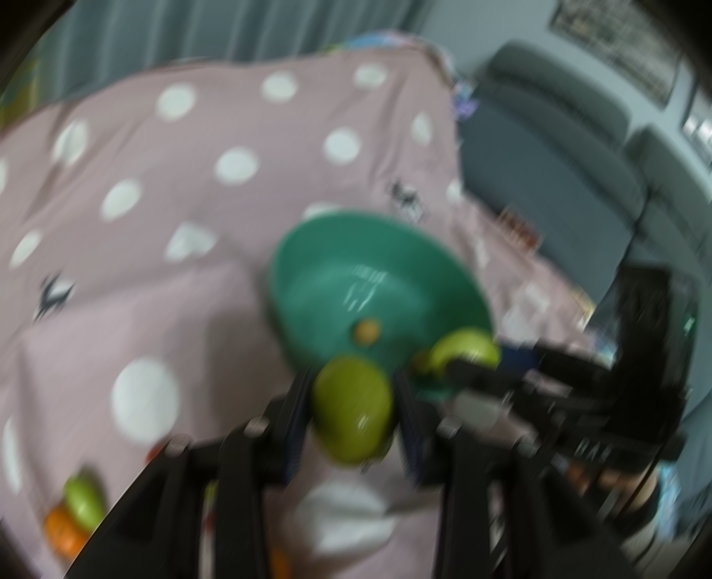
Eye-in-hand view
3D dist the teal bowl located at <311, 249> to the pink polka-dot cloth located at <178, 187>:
10.4 in
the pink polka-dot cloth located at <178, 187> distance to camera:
13.0 in
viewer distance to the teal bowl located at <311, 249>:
10.8 in
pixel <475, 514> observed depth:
1.7 in
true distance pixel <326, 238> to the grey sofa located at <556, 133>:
33.9 in
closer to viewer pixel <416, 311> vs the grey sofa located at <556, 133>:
pixel <416, 311>
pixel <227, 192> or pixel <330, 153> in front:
pixel <227, 192>
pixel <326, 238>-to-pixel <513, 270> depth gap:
10.7 in
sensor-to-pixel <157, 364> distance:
7.5 in
